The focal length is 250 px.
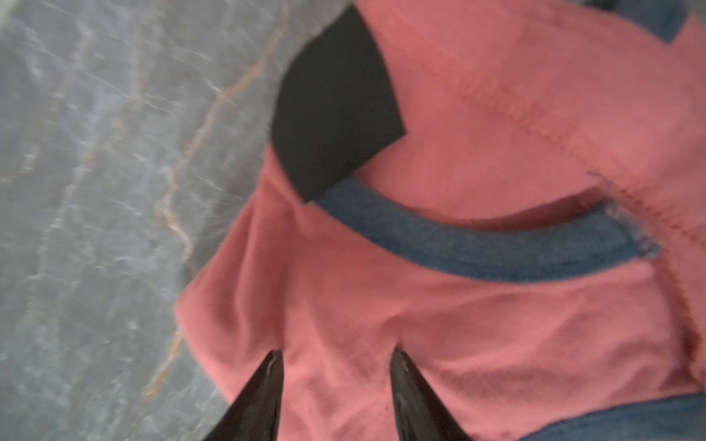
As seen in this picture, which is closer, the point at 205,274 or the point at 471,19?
the point at 471,19

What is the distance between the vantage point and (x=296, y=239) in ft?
0.35

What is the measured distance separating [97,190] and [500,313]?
0.600 ft

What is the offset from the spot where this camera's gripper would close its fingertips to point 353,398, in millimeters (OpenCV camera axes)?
(4, 22, 13)

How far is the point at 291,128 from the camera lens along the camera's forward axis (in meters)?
0.10

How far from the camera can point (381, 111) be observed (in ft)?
0.28

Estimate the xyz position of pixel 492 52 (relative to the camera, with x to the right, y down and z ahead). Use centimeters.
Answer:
(4.6, -4.9, 7.7)

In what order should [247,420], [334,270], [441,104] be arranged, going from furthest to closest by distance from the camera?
1. [334,270]
2. [441,104]
3. [247,420]

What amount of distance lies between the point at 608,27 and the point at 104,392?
0.26 m

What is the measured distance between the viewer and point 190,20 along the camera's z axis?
3.78 inches

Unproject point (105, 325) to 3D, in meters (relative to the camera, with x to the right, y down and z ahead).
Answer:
(-0.126, 0.052, 0.131)

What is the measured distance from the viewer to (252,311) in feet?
0.35

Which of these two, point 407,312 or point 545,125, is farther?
point 407,312

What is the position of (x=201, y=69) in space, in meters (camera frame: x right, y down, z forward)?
(-0.056, -0.056, 0.099)

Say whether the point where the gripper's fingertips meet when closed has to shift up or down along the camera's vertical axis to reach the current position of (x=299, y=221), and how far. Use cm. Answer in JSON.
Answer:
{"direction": "up", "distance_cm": 5.0}

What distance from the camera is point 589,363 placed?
0.09 meters

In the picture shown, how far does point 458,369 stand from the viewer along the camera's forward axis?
101mm

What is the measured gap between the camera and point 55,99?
110 millimetres

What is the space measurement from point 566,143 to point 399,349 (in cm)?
8.5

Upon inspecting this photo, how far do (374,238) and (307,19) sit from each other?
3.09 inches

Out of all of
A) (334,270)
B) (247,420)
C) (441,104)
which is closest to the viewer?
(247,420)

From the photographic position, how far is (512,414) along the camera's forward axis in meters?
0.10

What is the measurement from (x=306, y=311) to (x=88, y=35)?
5.58 inches

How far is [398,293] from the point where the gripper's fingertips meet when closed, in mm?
32

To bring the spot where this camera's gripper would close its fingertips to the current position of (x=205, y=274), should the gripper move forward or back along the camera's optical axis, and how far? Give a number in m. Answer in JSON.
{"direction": "forward", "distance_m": 0.020}

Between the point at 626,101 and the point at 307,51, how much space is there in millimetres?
100

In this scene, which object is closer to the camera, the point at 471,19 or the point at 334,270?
the point at 471,19
